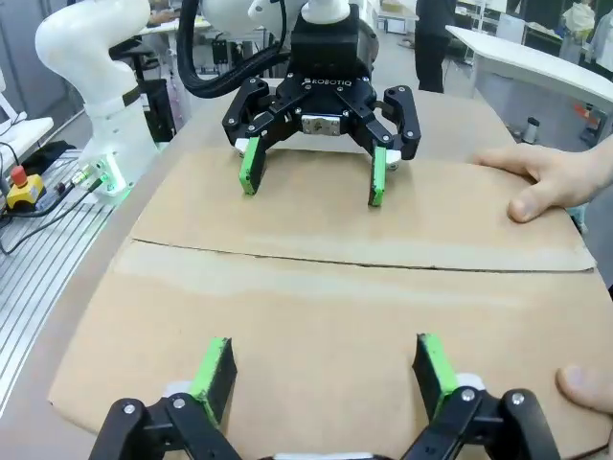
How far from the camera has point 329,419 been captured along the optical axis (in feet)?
0.414

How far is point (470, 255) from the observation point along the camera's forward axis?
188mm

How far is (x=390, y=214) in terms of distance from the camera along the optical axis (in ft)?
0.699

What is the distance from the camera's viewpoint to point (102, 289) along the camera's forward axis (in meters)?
0.168

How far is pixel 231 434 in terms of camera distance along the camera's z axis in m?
0.121

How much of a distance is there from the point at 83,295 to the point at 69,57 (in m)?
0.391

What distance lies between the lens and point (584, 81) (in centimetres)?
108.8

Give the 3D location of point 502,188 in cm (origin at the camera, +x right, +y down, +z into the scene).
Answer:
(16.3, -4.2, 25.6)

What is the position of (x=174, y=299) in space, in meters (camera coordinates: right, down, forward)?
(-0.068, 0.031, 0.166)

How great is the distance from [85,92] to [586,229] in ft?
7.812

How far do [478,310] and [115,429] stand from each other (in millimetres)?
168

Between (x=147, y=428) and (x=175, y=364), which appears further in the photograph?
(x=175, y=364)

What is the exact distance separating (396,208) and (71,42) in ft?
1.776

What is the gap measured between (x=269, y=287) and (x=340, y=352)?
0.163ft

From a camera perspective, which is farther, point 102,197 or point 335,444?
point 102,197

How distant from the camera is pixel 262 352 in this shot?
0.484 feet

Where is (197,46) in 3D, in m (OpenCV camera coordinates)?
(-0.708, -1.238, 1.914)

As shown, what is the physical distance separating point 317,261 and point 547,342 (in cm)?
13.4

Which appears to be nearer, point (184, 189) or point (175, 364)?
point (175, 364)

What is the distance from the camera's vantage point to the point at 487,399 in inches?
3.69

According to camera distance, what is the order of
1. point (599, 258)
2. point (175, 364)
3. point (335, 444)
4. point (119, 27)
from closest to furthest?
point (335, 444) → point (175, 364) → point (119, 27) → point (599, 258)

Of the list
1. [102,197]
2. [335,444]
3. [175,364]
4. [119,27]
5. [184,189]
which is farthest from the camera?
[102,197]

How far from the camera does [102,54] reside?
0.455 metres
